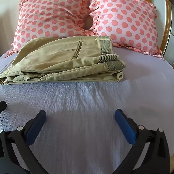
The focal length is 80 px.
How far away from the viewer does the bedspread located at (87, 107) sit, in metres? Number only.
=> 0.119
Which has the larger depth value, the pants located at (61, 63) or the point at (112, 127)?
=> pants located at (61, 63)
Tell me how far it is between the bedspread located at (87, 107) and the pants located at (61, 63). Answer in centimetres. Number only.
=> 8.8
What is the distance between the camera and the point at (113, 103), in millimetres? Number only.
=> 124
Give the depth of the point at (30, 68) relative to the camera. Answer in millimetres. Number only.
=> 125
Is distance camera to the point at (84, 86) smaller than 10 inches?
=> Yes
